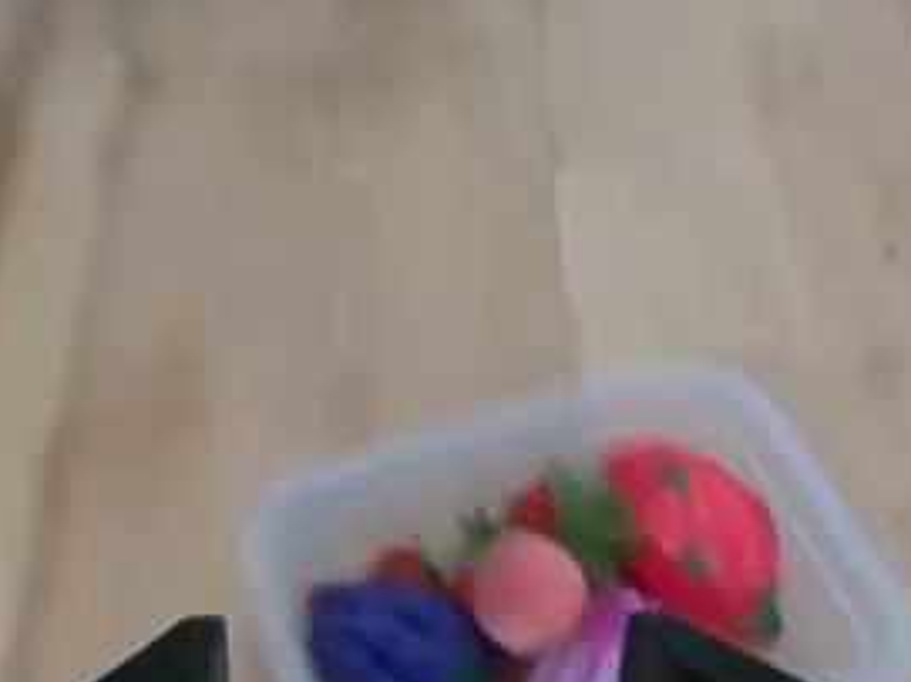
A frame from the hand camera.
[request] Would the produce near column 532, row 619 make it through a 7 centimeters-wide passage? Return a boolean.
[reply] True
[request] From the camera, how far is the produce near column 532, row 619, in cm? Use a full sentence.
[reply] The estimated depth of the produce near column 532, row 619 from the camera is 29.4 centimeters.
